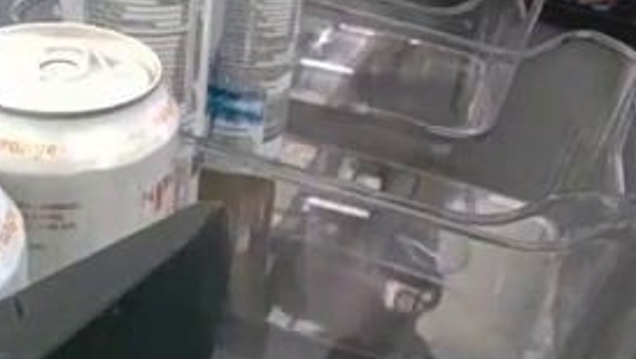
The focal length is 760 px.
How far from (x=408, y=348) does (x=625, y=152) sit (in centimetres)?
11.9

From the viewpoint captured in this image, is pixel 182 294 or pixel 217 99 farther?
pixel 217 99

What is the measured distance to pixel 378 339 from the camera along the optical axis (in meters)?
0.304

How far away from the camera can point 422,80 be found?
1.634 ft

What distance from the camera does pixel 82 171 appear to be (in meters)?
0.198

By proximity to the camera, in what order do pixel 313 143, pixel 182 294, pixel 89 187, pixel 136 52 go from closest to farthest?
pixel 182 294
pixel 89 187
pixel 136 52
pixel 313 143

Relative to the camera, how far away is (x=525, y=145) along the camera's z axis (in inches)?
17.64

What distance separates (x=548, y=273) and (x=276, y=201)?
100 millimetres

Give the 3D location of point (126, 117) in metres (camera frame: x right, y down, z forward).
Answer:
(-0.050, -0.017, 0.208)

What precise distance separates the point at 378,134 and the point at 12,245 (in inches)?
11.36

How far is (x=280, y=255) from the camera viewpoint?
303mm

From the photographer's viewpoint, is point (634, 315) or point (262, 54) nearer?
point (634, 315)

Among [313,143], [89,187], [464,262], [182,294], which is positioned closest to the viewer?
[182,294]

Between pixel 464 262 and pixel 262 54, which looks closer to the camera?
pixel 464 262

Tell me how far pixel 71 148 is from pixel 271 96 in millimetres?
188

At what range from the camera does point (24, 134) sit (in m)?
0.193

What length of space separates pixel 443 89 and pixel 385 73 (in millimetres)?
41

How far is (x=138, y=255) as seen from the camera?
8.9 cm

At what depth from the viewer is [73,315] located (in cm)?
7.5

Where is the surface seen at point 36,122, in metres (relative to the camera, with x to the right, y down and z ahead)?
(-0.068, -0.015, 0.194)

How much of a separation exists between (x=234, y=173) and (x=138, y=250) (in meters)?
0.181

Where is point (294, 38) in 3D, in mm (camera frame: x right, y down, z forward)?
(-11, -69, 371)

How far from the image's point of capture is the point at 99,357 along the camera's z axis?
0.076 m
